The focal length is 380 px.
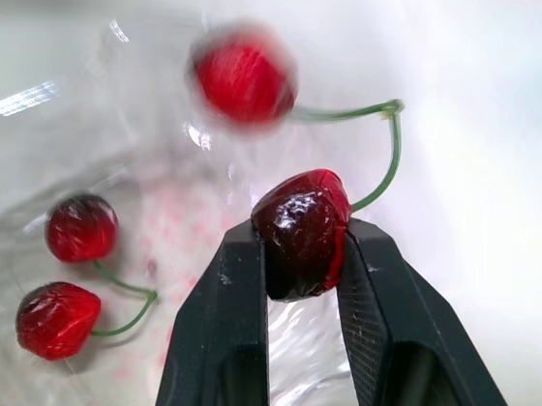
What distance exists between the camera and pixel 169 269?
0.601 feet

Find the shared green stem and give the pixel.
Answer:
[393,149]

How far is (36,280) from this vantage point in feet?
0.546

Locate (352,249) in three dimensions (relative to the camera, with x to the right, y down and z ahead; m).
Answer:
(0.017, 0.010, 0.079)

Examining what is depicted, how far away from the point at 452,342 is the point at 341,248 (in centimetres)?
3.0

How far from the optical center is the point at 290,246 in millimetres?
83

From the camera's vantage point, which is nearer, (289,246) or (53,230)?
(289,246)

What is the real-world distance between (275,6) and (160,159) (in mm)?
129

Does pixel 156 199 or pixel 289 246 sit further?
pixel 156 199

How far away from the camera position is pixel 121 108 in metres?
0.197

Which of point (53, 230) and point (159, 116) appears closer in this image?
point (53, 230)

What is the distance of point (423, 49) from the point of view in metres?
0.269

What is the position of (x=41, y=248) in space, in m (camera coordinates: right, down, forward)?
(-0.105, 0.021, 0.170)

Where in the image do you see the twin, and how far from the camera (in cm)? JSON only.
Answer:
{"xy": [242, 73], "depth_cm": 10.0}

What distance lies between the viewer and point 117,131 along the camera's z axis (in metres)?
0.193

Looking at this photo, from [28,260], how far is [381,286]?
0.535 ft

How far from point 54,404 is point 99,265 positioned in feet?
0.194

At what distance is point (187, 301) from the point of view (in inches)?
2.74

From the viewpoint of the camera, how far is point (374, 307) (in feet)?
0.219
